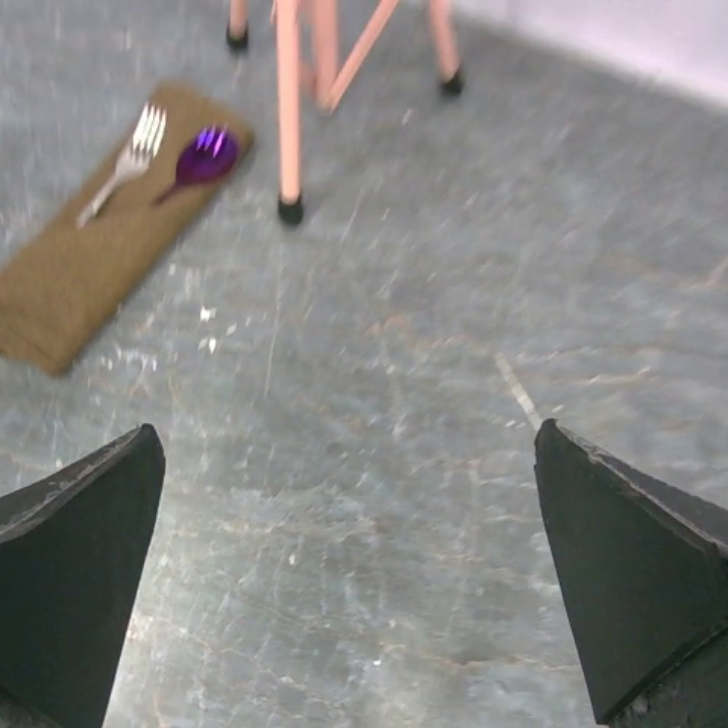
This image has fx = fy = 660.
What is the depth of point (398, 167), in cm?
51.9
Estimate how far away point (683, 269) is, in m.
0.488
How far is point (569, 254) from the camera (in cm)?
49.2
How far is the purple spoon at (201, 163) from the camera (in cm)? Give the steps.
Physical size ≈ 7.4 cm
Endpoints: (163, 202), (231, 135)
Apparent size = √((231 - 163)² + (202 - 135)²) = 95 px
Distance from the camera = focal length × physical size / apparent size = 660 × 7.4 / 95 = 51.4 cm
